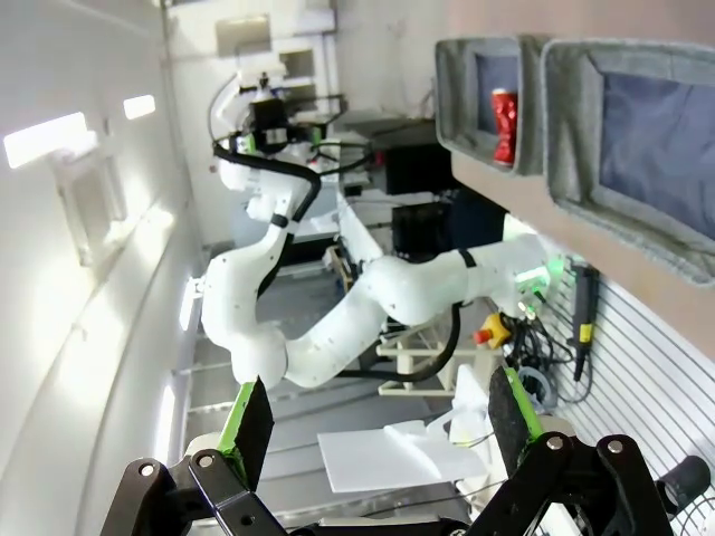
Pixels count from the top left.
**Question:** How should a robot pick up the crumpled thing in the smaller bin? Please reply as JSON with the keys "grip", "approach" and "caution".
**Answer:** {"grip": "gentle pinch across its narrow middle", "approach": "come in through the bin's open top, with the fingers either side of it", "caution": "don't squeeze hard, as it is already crumpled and may have sharp edges"}

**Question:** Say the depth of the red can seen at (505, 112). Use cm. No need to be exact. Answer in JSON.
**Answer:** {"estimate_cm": 60}

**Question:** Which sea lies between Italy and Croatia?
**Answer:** The Adriatic Sea

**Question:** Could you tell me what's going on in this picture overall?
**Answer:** It's a sideways view of an indoor workspace with a jointed white robot arm in the middle and a gripper's two fingers reaching in from the bottom edge. Two open bins sit on a surface at the upper right, and cables and equipment are scattered around. Bright lights shine along the left side of the room.

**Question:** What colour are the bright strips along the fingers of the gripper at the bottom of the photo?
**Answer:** Bright green

